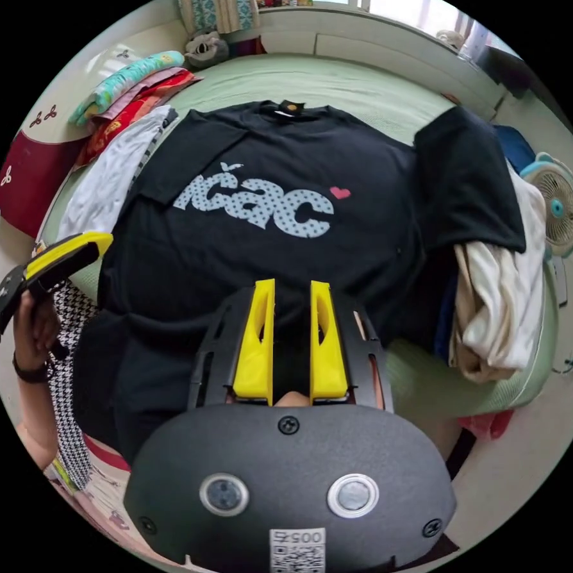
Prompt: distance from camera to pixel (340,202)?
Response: 8.2 inches.

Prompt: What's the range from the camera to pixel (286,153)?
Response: 9.3 inches.

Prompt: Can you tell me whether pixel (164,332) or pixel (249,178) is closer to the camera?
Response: Pixel (164,332).

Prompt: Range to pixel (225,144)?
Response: 9.7 inches.

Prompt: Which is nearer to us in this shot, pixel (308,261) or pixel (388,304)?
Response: Pixel (388,304).

